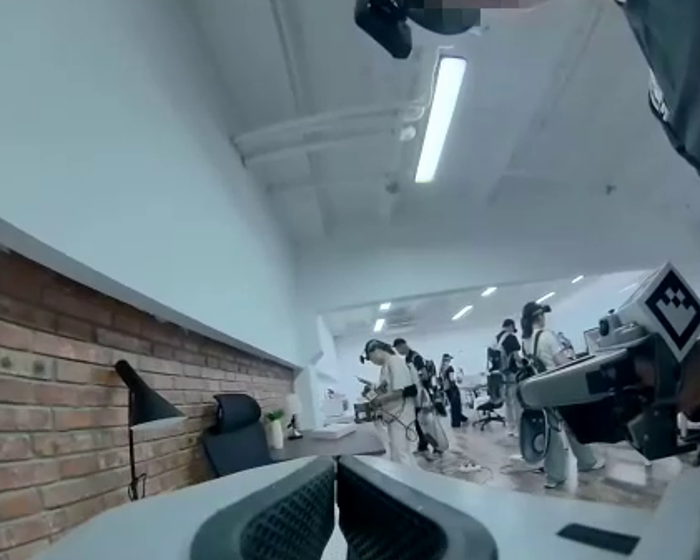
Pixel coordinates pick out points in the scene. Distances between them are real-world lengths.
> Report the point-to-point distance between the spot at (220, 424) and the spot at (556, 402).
1.13 m
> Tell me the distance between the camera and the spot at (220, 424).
0.86 m
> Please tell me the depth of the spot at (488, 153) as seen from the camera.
2.51 m
